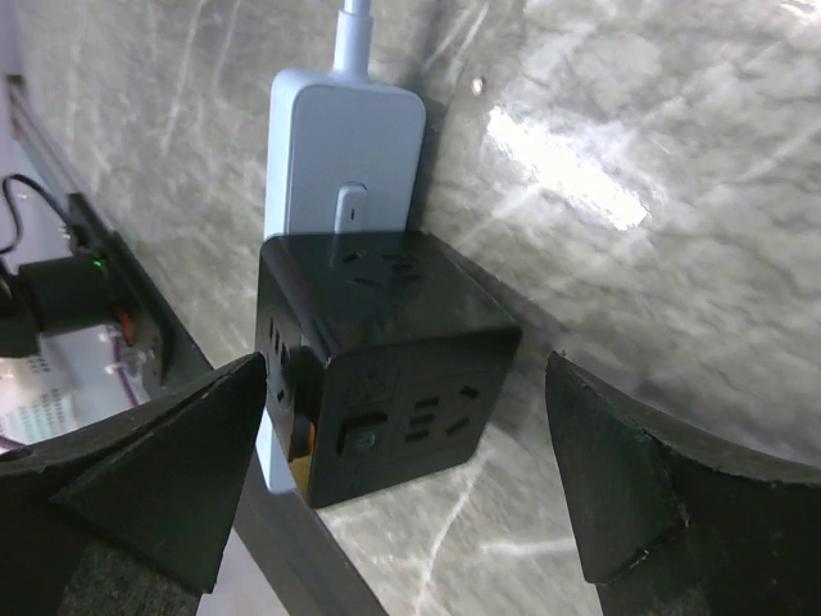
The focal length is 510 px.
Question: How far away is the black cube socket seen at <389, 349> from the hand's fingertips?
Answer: ~3.0cm.

